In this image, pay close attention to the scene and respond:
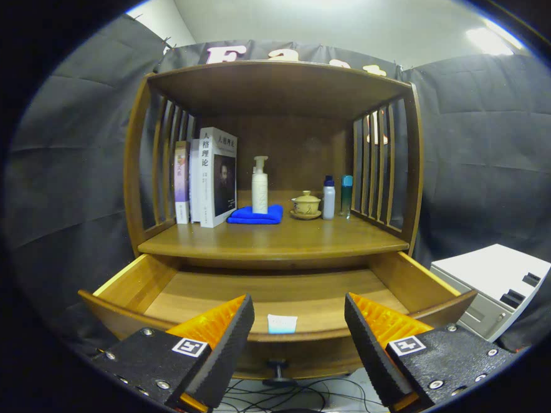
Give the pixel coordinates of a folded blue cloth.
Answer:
(251, 217)

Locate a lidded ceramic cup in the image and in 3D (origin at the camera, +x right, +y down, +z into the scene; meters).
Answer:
[306,204], at (0.081, -0.006, 0.525)

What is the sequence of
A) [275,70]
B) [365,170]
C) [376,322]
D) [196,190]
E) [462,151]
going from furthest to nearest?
[462,151], [365,170], [196,190], [275,70], [376,322]

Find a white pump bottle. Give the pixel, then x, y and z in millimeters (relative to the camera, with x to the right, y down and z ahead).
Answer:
(260, 185), at (-41, -62, 535)

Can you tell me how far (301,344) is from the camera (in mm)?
143

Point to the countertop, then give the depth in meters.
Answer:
[279, 240], 0.373 meters

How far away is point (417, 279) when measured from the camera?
0.842ft

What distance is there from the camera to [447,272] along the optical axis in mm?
357

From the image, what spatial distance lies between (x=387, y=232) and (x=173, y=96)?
62.7cm

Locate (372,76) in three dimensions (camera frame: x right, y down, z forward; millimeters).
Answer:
(176, -290, 282)

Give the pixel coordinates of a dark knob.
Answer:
(277, 372)

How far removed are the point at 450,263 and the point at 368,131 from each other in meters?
0.52

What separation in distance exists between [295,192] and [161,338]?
60.7 centimetres

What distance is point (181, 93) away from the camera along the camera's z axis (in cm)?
37.5

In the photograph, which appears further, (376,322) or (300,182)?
(300,182)

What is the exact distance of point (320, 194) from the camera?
0.65 meters

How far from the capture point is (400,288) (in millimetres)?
302

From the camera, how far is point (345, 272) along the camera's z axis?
1.438ft

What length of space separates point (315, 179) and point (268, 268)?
0.36m

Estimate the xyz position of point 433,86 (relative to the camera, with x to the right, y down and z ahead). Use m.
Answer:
(0.953, -0.894, 0.752)

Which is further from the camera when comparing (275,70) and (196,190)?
(196,190)

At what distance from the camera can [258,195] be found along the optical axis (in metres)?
0.54

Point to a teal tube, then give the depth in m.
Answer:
(346, 194), 0.565 m
